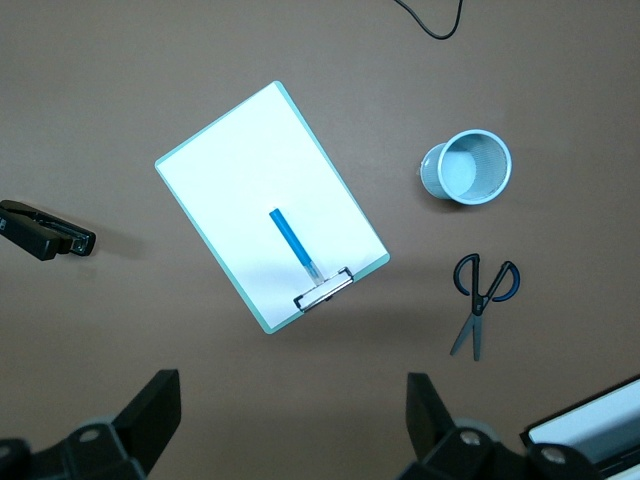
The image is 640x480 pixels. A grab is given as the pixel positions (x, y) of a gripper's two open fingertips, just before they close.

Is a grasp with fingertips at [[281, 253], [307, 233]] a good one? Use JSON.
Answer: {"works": true}

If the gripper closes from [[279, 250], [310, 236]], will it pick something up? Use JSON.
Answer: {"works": true}

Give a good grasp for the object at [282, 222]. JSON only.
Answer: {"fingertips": [[281, 248], [304, 233]]}

